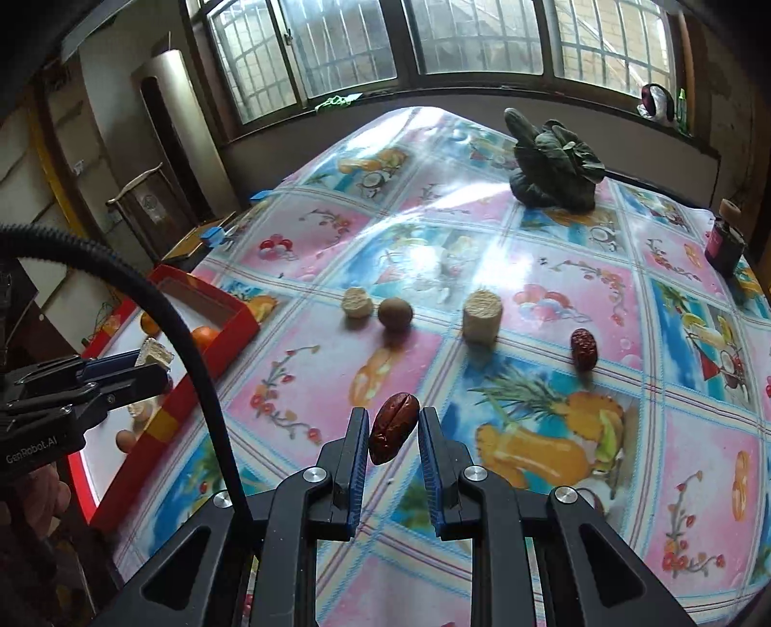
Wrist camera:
If you moved straight from the lens to each object at the same pace, which trip, to the date at x=397, y=416 or the brown fruit at x=394, y=312, would be slower?
the brown fruit
Subtracting the camera distance of the date at x=397, y=416 from that of the brown fruit at x=394, y=312, is the result positive or negative?
positive
If a gradient fades the image to black at its bottom edge, which of the brown fruit at x=394, y=312 or the date at x=397, y=416 would be dimmed more?
the date
